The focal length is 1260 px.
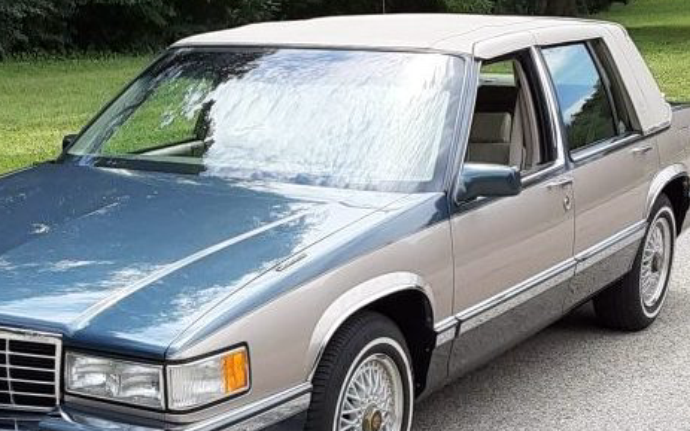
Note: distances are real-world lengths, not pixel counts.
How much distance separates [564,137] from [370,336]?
1816 millimetres

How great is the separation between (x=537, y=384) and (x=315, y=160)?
1622 mm

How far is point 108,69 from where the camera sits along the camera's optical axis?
23.8 metres

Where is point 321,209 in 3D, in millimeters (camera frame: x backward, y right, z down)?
(-4250, -81, -20)

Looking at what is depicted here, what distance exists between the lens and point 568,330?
640cm

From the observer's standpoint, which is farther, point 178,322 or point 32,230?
point 32,230

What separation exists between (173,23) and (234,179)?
1034 inches

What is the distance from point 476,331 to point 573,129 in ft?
4.34

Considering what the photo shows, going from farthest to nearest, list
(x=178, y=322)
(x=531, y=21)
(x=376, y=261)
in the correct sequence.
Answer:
(x=531, y=21) > (x=376, y=261) > (x=178, y=322)

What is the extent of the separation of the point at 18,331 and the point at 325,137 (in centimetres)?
165

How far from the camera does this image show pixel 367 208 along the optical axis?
4.28 m

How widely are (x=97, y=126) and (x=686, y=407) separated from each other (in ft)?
8.85

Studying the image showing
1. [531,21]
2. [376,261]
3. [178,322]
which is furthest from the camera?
[531,21]

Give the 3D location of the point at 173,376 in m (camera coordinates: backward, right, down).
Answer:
(-3.31, -0.45, 0.43)

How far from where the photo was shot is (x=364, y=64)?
4938mm

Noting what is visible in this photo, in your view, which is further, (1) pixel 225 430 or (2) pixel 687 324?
(2) pixel 687 324

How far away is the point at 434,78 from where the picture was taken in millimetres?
4832

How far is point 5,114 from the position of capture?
15030mm

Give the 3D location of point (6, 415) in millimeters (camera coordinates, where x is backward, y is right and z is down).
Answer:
(-3461, -950, 561)

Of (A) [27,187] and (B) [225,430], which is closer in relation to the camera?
(B) [225,430]

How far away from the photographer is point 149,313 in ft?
11.3

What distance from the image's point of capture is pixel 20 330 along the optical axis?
3.41 m

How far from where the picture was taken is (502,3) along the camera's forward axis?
3949 centimetres
